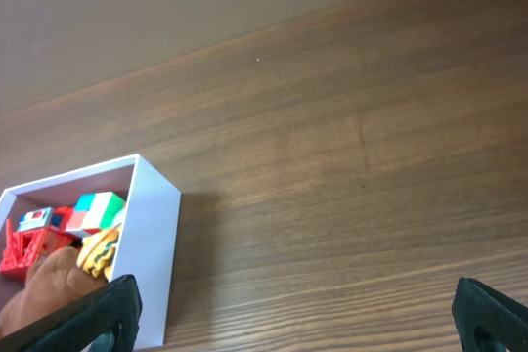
How far the fingers are from the brown plush toy? Measure in centimeters. Answer: 32.2cm
